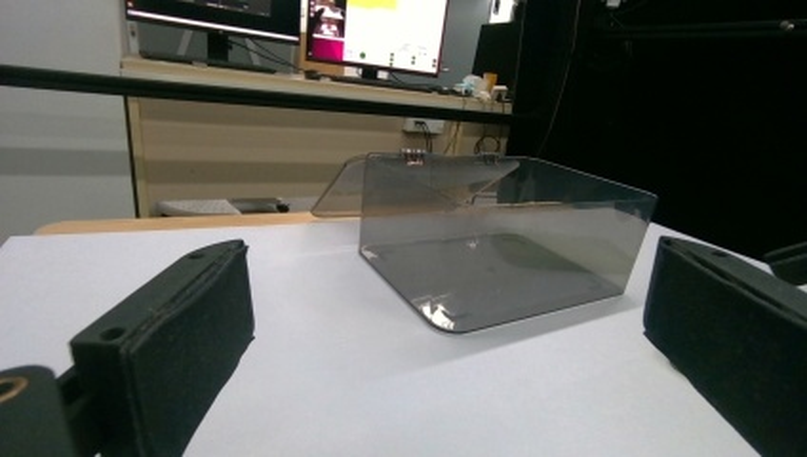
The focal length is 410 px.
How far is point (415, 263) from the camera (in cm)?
31.3
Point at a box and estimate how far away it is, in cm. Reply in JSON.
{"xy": [499, 238], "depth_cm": 28.1}
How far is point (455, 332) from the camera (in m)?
0.297
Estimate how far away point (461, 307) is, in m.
0.289
